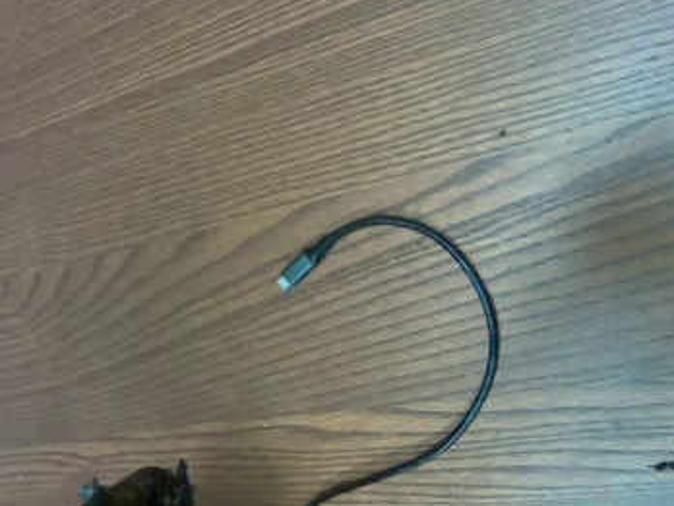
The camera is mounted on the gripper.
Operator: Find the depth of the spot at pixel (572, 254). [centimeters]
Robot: Approximately 28.7 cm.
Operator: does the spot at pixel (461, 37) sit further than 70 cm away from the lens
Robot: No.
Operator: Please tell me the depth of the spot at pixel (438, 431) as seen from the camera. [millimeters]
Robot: Approximately 333 mm.
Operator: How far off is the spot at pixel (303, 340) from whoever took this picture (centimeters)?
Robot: Approximately 36.9 cm.
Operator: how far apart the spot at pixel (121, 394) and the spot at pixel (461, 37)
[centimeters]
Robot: Approximately 31.8 cm.
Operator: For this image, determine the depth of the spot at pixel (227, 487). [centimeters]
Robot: Approximately 41.0 cm.
